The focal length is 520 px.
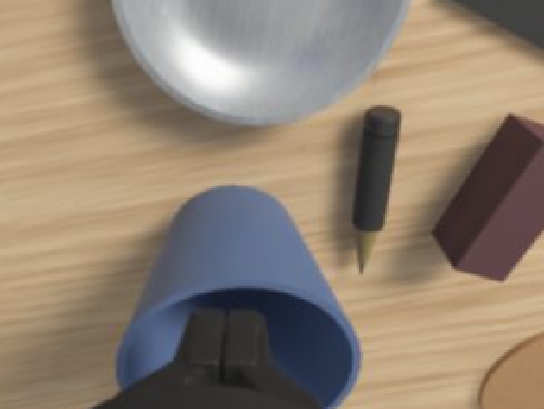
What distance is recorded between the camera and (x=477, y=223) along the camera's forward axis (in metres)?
0.23

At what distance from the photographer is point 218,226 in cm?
19.5

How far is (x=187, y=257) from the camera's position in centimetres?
18.0

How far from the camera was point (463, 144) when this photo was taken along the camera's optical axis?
0.23 meters

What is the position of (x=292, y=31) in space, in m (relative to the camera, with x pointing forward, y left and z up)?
(0.193, -0.008, 0.065)

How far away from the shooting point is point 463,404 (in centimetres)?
33.8

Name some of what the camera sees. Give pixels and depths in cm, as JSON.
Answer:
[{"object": "block", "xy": [510, 197], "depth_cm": 21.6}, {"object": "cup", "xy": [244, 254], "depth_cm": 17.6}, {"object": "marker", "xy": [375, 176], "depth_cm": 22.0}]

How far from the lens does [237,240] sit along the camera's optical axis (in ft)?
0.60

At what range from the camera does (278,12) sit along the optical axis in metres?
0.19

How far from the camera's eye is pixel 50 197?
0.23 m

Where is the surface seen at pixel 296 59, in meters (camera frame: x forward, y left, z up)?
(0.197, -0.009, 0.055)
